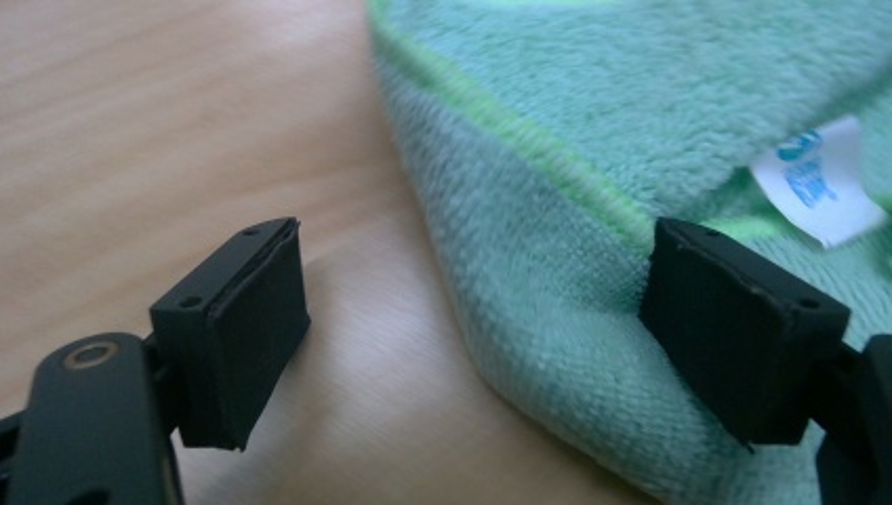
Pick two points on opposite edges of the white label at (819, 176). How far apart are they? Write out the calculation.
Physical size ~ 2.6 cm
Endpoints: (799, 136), (851, 239)
Apparent size = sqrt((851 - 799)**2 + (239 - 136)**2) = 115 px
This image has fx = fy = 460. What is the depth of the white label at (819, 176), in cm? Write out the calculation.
Depth = focal length * physical size / apparent size = 460 * 2.6 / 115 = 10.4 cm
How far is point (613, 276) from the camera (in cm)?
9.2
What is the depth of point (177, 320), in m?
0.06
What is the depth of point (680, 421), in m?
0.08
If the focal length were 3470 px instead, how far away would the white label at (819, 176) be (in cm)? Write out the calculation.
Depth = focal length * physical size / apparent size = 3470 * 2.6 / 115 = 78.5 cm
